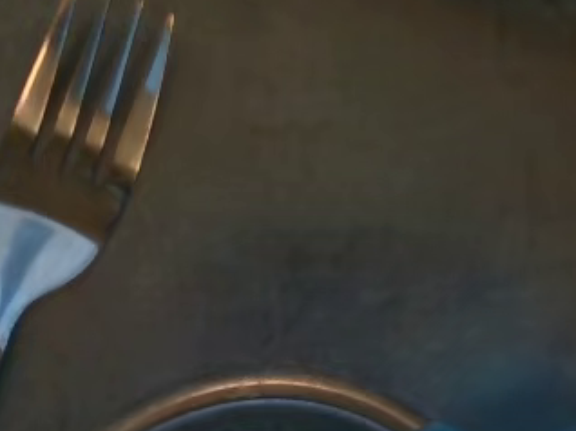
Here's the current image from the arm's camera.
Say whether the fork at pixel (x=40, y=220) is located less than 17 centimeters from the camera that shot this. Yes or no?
no

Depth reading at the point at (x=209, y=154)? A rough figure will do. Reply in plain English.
The point at (x=209, y=154) has a depth from the camera of 24 centimeters.

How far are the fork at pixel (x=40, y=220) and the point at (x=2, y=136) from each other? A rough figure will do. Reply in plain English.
Taking depth into account, the fork at pixel (x=40, y=220) and the point at (x=2, y=136) are 2 centimeters apart.

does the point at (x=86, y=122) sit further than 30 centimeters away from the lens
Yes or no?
no

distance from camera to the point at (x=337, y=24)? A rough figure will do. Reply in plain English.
The point at (x=337, y=24) lies at roughly 25 centimeters from the camera.

